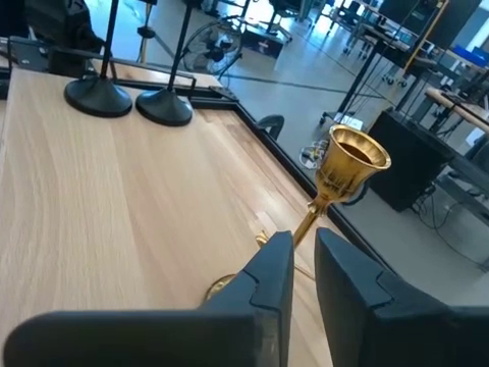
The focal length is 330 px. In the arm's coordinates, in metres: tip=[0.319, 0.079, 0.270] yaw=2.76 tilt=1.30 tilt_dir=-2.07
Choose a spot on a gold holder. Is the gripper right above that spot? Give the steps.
Gold holder: pixel (355, 158)
Where the gripper would land: below the image
Offset right in the image ≈ 0.025 m
Offset up in the image ≈ 0.053 m
Image right, in the arm's axes = (cos(yaw), sin(yaw)) = (cos(2.76), sin(2.76)) = (-0.928, 0.372)
Image up, in the arm's axes = (-sin(yaw), cos(yaw)) = (-0.372, -0.928)
Move = offset right × image right + offset up × image up = 0.025 × (-0.928, 0.372) + 0.053 × (-0.372, -0.928) = (-0.043, -0.040) m
Target = tip + move = (0.319, 0.079) + (-0.043, -0.040) = (0.276, 0.039) m
Length of the move = √((-0.043)² + (-0.040)²) = 0.059 m
Lined up (within 0.02 m)? 0.059 ≥ 0.02, so no
